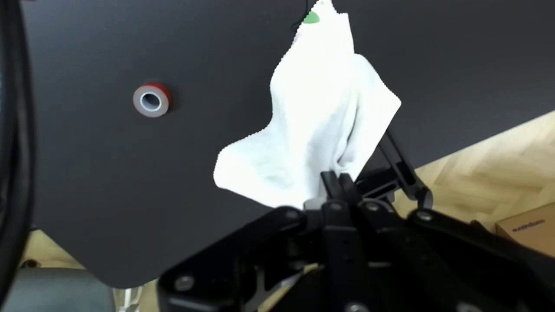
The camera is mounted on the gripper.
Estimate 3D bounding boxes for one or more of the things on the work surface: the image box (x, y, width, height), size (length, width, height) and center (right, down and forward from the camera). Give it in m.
- red tape roll: [133, 83, 38, 34]; [0.054, 0.049, 0.026]; [-0.195, -0.091, 0.503] m

